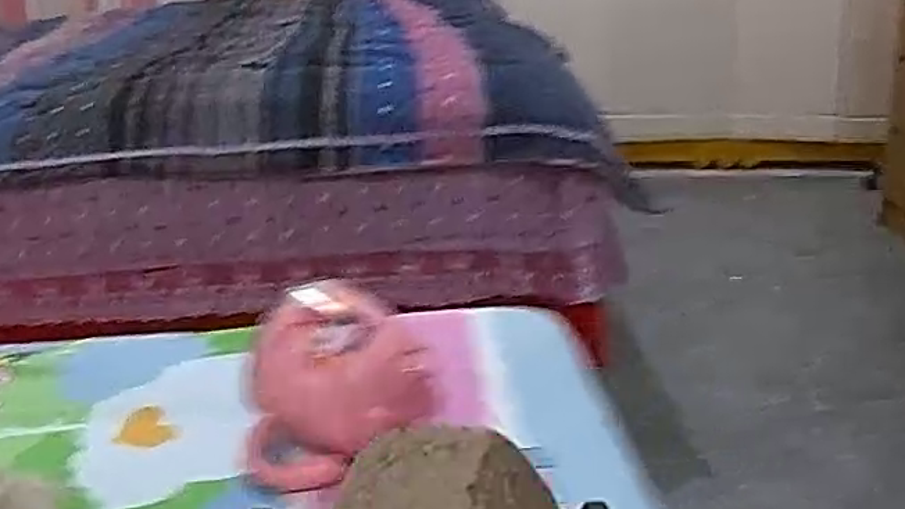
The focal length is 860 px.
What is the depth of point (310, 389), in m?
0.388
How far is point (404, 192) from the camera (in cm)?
113.0
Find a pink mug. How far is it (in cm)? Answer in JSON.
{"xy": [337, 365], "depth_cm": 38.6}
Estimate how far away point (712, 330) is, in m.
1.585
